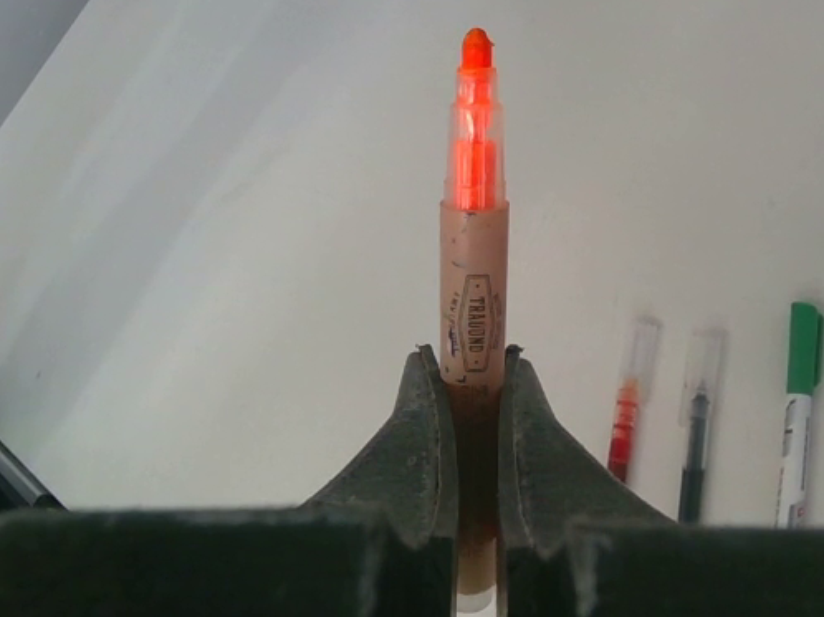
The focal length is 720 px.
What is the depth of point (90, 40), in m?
0.625
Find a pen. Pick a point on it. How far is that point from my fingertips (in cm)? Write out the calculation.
Where the fingertips would meet: pixel (481, 367), depth ≈ 14.9 cm
Pen: pixel (475, 187), depth ≈ 10.7 cm
Ahead = object depth − fingertip depth = 10.7 − 14.9 = -4.2 cm
Right of the fingertips ≈ 0.0 cm
Down from the fingertips ≈ -3.2 cm
Straight-line distance = √(ahead² + right² + down²) = √((-4.2)² + 0.0² + (-3.2)²) = 5.3 cm
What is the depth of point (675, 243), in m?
0.360
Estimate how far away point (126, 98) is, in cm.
57.5
